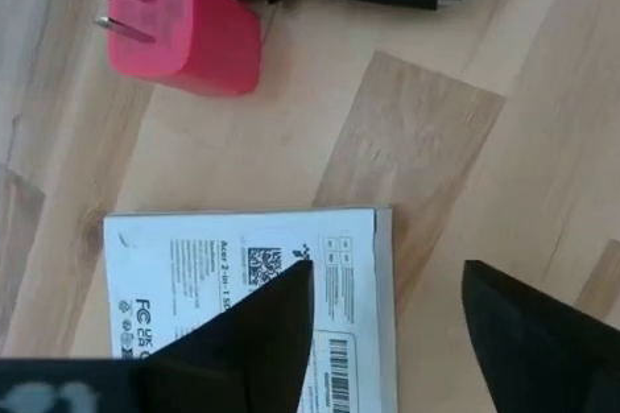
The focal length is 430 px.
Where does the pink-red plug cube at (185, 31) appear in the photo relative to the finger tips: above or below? above
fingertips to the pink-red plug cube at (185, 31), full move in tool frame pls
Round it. left: 6cm, then up: 6cm, then forward: 4cm
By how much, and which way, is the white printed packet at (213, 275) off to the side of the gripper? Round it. left: 6cm
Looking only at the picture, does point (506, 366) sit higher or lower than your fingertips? lower
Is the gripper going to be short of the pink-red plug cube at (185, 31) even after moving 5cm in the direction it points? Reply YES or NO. NO
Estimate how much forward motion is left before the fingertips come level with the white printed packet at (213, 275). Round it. approximately 3cm
